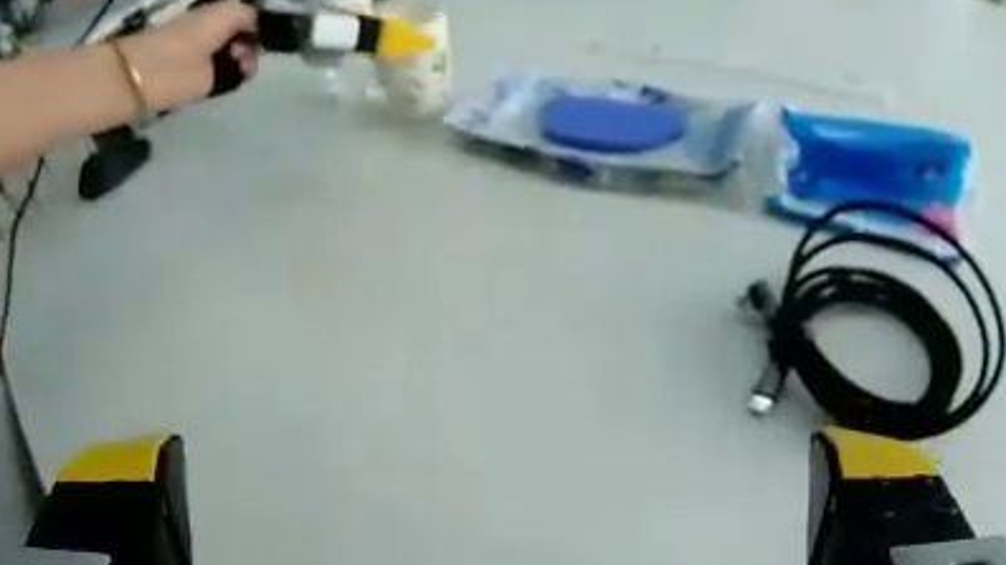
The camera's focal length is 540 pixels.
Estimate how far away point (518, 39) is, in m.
0.56
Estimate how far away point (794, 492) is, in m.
0.15
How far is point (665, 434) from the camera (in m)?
0.19
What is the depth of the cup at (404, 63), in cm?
42.6
